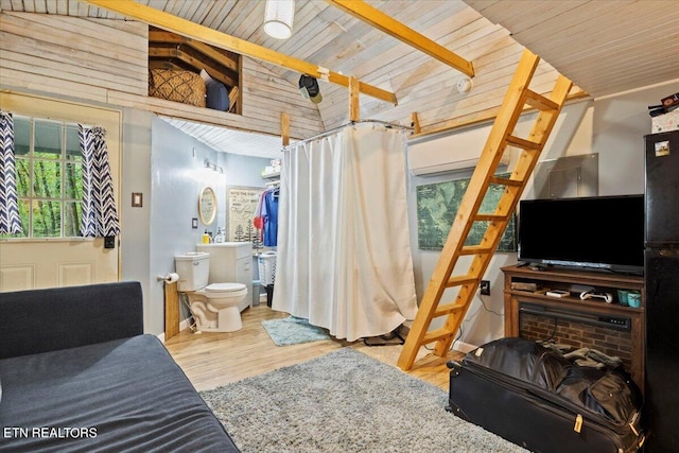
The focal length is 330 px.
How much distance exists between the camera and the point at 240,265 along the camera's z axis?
427 cm

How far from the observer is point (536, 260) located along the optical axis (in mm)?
2375

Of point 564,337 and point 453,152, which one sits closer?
point 564,337

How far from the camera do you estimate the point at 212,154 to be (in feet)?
15.7

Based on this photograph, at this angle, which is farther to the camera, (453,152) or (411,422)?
(453,152)

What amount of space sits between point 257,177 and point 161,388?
4396 millimetres

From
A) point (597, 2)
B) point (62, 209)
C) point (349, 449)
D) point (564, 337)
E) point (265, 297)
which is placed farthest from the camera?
point (265, 297)

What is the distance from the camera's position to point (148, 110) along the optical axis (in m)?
3.16

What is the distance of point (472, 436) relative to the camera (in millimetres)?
1772

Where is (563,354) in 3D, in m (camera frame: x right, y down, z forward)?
(1.33, 0.76, 1.97)

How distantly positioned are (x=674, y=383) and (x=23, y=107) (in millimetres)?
4402

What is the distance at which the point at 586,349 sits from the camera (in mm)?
1993

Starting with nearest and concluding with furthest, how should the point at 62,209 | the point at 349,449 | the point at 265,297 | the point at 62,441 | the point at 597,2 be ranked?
the point at 62,441 < the point at 597,2 < the point at 349,449 < the point at 62,209 < the point at 265,297

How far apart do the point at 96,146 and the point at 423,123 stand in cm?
300

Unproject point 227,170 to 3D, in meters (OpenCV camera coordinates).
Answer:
(-1.73, -0.87, 5.15)

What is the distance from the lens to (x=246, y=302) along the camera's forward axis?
4535 millimetres

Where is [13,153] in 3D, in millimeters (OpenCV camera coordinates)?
(-2429, -545, 2480)

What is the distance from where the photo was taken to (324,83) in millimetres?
3939

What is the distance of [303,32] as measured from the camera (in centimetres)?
321

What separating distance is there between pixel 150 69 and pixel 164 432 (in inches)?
136

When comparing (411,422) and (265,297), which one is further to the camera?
(265,297)

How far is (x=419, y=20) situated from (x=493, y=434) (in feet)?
9.53

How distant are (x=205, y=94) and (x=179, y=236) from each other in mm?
1589
